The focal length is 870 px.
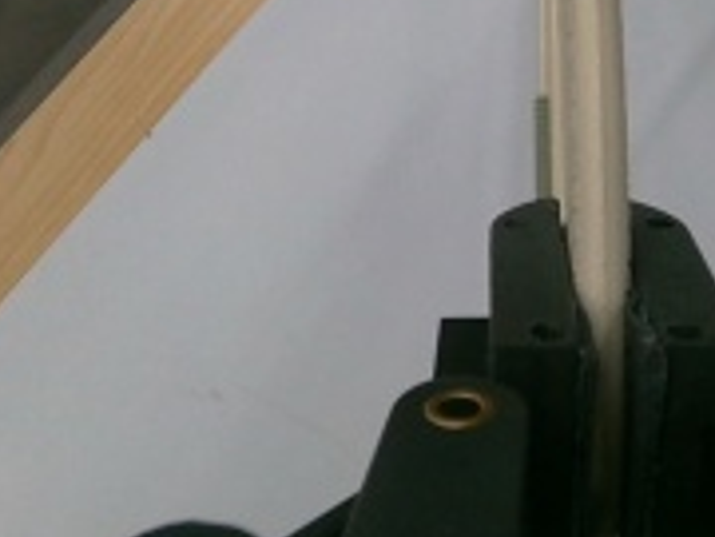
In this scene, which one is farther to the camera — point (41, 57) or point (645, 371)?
point (41, 57)

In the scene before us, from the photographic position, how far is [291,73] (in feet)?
0.953

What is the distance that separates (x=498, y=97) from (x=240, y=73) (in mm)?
100

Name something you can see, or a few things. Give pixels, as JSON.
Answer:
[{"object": "cream plastic hanger", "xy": [593, 45]}]

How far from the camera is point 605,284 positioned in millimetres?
88

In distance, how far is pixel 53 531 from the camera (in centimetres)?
25.3

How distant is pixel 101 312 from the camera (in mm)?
282

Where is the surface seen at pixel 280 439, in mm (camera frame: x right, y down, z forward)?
(-19, 44, 231)

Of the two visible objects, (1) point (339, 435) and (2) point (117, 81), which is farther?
(2) point (117, 81)

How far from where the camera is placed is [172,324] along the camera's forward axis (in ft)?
0.872

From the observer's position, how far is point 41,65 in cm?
151.2

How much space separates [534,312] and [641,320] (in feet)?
0.035

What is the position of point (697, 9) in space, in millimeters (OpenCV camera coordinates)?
(94, -72, 226)

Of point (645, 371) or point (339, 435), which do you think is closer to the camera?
point (645, 371)

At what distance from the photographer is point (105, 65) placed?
37.7cm

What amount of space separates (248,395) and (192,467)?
0.91 inches

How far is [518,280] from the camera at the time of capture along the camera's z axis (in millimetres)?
90

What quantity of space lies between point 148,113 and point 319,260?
133mm
